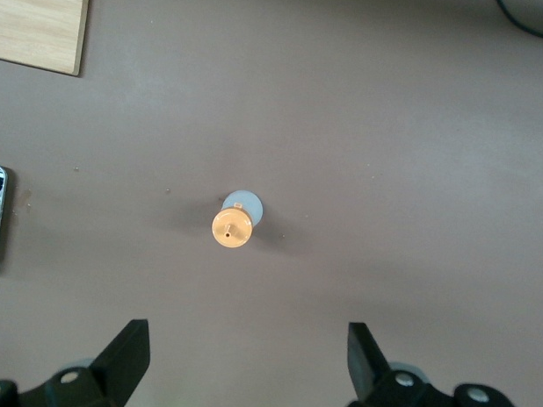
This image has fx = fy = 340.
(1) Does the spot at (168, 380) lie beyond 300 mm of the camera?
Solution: yes
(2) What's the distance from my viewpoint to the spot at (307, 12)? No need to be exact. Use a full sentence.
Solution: From where the picture was taken, the spot at (307, 12) is about 562 mm away.
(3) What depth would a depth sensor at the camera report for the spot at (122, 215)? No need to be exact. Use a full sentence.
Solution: In this image, the depth of the spot at (122, 215) is roughly 610 mm.
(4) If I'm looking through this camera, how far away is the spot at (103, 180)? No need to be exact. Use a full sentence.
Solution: The spot at (103, 180) has a depth from the camera of 602 mm.
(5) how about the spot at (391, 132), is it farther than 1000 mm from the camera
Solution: no
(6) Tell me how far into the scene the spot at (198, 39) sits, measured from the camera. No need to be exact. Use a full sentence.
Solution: In camera coordinates, the spot at (198, 39) has a depth of 569 mm.
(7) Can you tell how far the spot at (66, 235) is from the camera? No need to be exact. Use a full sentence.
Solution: From where the picture was taken, the spot at (66, 235) is about 616 mm away.
